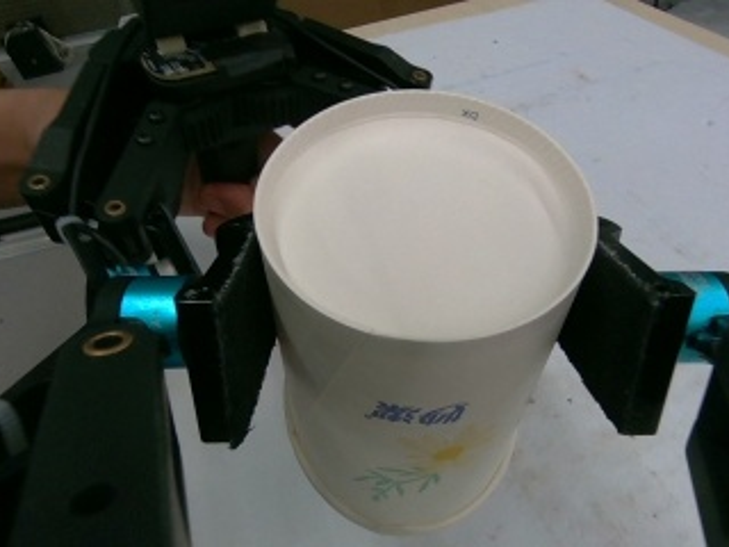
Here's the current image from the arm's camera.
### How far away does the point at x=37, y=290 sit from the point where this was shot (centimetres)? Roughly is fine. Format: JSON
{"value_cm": 120}

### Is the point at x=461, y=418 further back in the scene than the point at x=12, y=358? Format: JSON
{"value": false}

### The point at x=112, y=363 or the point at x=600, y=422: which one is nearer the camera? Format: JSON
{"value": "point at x=112, y=363"}

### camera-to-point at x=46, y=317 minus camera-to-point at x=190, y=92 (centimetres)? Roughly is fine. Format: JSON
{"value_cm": 98}

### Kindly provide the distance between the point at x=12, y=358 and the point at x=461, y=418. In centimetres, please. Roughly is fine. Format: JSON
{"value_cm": 125}

